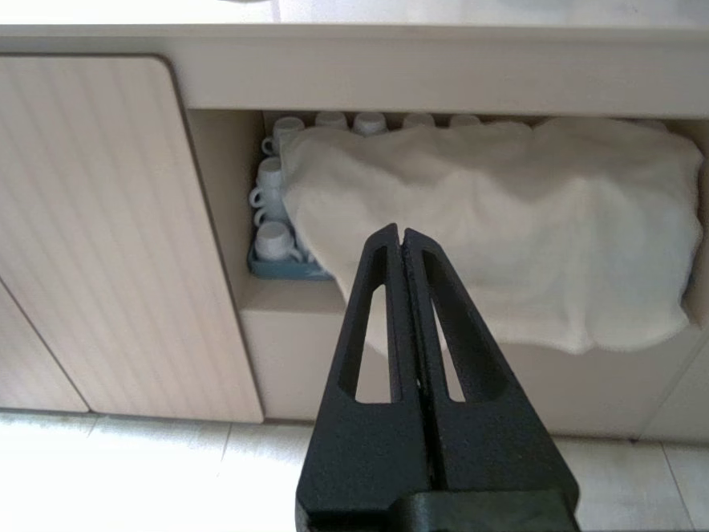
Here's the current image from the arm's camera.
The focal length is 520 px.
> So how far away from us is the point at (253, 202) in this picture?
0.951 m
> Distance of the point at (83, 107) from the lens?
0.653 m
> How far is the point at (131, 50) from me, looking through this camera?
0.608 m
> Which is closer to where the photo was taken from, the point at (675, 433) or the point at (612, 5)?
The point at (612, 5)
> Along the viewing direction, how far away is the point at (579, 376)?
0.973 m
> Camera-to-point at (602, 335) range?
0.870 m
> Tell me how far it is between the point at (131, 50) and the point at (253, 202).
0.377 m
> What's the 3D distance the point at (602, 335) to the point at (579, 376)?
0.139 m
